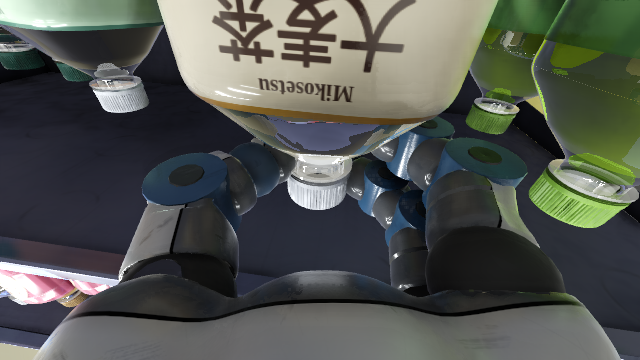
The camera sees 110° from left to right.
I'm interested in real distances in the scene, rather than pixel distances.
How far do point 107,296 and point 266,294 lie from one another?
0.089 feet

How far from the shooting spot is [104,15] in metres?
0.131

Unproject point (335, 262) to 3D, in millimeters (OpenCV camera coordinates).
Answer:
(13, 67, 184)

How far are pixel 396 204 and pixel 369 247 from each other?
113 millimetres

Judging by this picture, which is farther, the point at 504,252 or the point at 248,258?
the point at 248,258

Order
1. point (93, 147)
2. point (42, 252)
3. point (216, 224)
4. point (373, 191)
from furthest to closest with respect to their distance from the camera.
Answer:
point (93, 147)
point (42, 252)
point (373, 191)
point (216, 224)

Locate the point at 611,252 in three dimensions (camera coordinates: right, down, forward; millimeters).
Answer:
(268, 67, 210)

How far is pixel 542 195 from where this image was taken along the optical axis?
0.119 metres

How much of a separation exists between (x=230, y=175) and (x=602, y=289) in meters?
0.288

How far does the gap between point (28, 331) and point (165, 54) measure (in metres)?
0.541

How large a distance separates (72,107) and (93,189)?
265 millimetres

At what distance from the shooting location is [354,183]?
11.1 cm

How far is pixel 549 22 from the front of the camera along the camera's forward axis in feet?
0.408

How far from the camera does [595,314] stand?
0.165m

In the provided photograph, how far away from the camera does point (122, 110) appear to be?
7.05 inches

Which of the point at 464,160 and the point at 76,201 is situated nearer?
the point at 464,160

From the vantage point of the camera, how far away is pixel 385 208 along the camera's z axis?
0.326 ft

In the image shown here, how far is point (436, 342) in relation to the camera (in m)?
0.032

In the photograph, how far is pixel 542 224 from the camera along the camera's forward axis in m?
0.232

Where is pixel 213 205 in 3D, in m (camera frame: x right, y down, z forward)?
(-0.033, 0.008, 0.071)

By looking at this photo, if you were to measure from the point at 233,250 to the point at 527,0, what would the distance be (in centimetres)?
19.2

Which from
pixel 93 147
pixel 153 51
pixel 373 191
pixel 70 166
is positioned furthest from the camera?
pixel 153 51

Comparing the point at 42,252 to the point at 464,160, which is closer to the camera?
the point at 464,160
